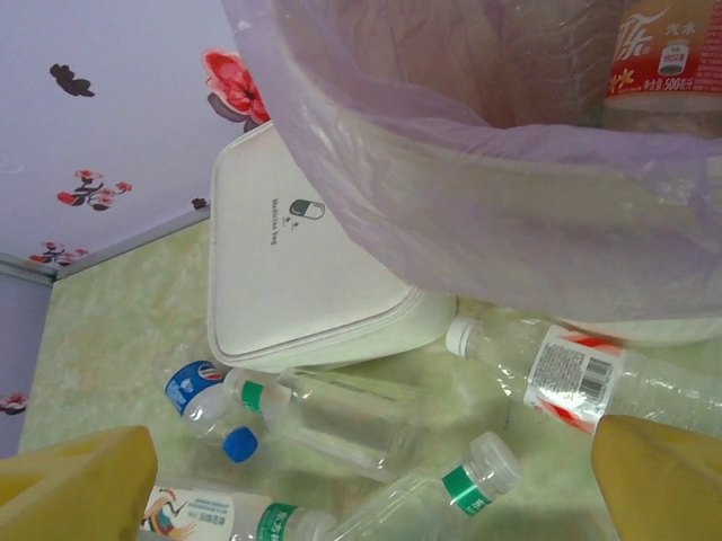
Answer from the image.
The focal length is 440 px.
The distance of the brown-labelled bottle @ (665, 56) from pixel (470, 148) is about 18 centimetres.
Relative to the camera, the brown-labelled bottle @ (665, 56) sits at a depth of 21 centimetres.
Taking depth into account, pixel (395, 478) and pixel (614, 417) are 33 centimetres apart.
Relative to the camera, pixel (354, 304) sits at a depth of 34 centimetres.
In camera coordinates, pixel (470, 148) has a depth of 10 centimetres.
